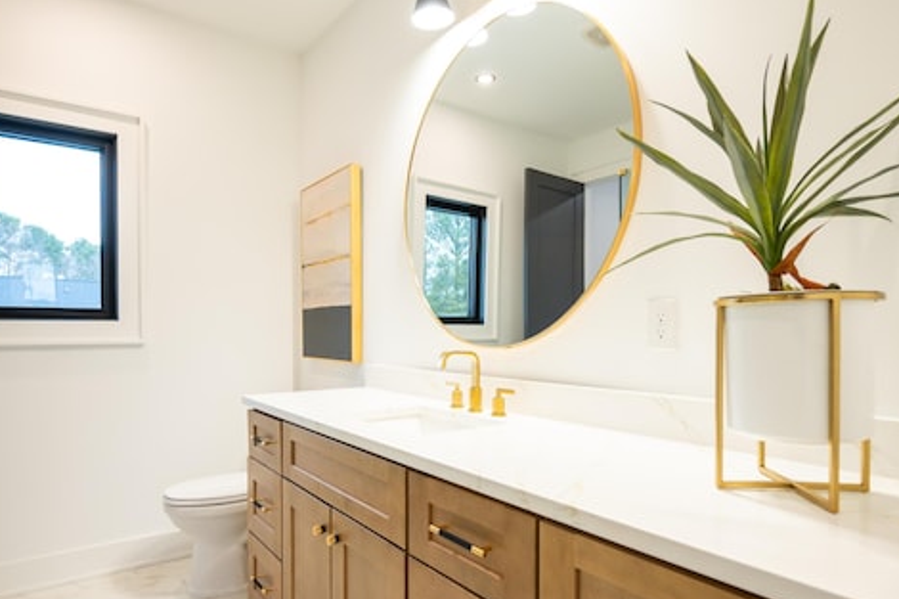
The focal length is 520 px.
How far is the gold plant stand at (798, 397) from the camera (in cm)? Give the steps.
Edge pixels: (831, 288), (831, 514)
Physical size ~ 31.8 cm
Apparent size = 514 - 288 = 226 px
Depth = focal length * physical size / apparent size = 520 * 31.8 / 226 = 73.2 cm
